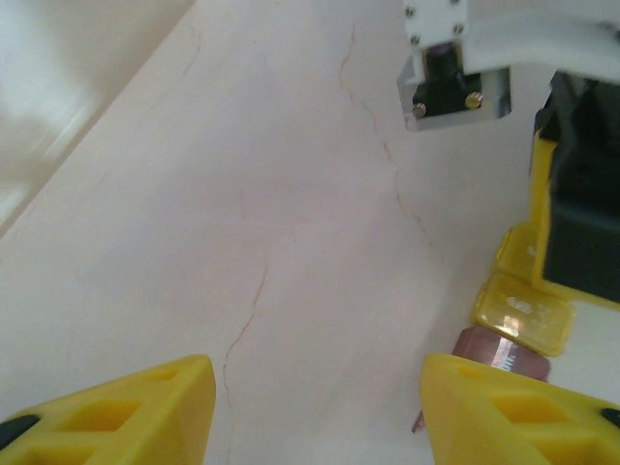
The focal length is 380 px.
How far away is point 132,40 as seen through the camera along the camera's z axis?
16.47 inches

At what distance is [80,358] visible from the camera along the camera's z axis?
0.289 meters

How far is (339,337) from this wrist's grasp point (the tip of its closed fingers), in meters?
0.143

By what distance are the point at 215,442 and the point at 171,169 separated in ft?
0.733

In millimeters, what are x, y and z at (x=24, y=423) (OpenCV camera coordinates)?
(-46, 31, 61)

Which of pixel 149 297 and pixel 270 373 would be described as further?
pixel 149 297

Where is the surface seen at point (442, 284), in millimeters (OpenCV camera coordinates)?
(78, 31, 225)

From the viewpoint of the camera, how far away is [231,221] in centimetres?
29.4

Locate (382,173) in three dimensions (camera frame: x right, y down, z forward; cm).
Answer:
(5.0, -4.1, 26.8)

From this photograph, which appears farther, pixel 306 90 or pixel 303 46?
pixel 303 46

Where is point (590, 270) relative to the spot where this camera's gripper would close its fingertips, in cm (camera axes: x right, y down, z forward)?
(10.2, -2.1, 4.6)

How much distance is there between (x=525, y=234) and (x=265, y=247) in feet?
0.538

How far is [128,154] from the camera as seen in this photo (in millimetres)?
366

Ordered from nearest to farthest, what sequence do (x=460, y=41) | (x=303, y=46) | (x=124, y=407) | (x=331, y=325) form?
(x=124, y=407) < (x=460, y=41) < (x=331, y=325) < (x=303, y=46)

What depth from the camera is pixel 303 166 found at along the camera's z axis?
0.293 m

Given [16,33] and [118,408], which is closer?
[118,408]

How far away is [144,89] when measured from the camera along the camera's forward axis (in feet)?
1.311

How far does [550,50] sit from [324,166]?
0.585ft

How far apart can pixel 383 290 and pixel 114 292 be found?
0.213 metres

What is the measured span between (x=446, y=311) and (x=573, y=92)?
0.126 m

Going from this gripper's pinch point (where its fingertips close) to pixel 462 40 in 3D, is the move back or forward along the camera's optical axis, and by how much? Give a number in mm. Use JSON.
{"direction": "forward", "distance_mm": 32}

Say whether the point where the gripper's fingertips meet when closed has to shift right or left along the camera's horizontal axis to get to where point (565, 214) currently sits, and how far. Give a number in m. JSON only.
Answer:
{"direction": "right", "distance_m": 0.086}

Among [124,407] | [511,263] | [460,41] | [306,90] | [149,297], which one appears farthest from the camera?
[306,90]

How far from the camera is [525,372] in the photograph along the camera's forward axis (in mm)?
175

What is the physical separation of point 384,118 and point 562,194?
174mm

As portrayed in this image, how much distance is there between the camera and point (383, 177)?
0.267 metres

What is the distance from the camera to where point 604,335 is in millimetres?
190
